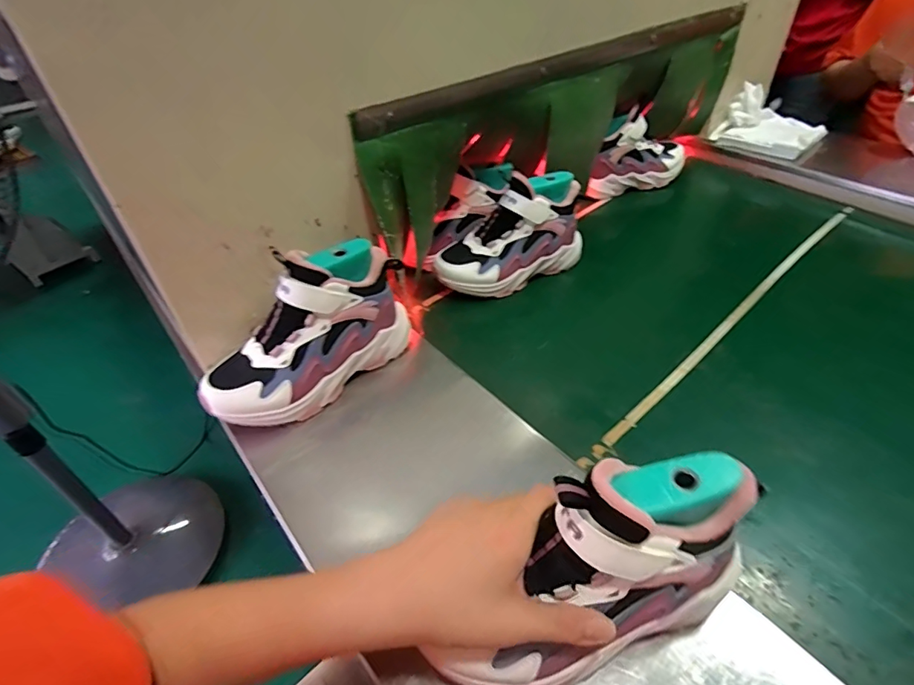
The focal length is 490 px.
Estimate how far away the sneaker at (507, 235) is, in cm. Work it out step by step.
Edges: (572, 173), (462, 293)
True span across the view ≈ 22.7 cm
Span in the image = √((572 − 462)² + (293 − 173)²) = 163 px
Depth = focal length × true span ÷ span in the image = 490 × 22.7 ÷ 163 = 68.2 cm
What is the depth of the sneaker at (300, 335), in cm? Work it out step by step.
Edges: (201, 404), (400, 263)
True span across the view ≈ 25.1 cm
Span in the image = √((400 − 201)² + (404 − 263)²) = 244 px
Depth = focal length × true span ÷ span in the image = 490 × 25.1 ÷ 244 = 50.4 cm
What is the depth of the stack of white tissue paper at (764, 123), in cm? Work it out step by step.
Edges: (731, 99), (809, 149)
True span across the view ≈ 18.2 cm
Span in the image = √((809 − 731)² + (149 − 99)²) = 93 px
Depth = focal length × true span ÷ span in the image = 490 × 18.2 ÷ 93 = 95.9 cm
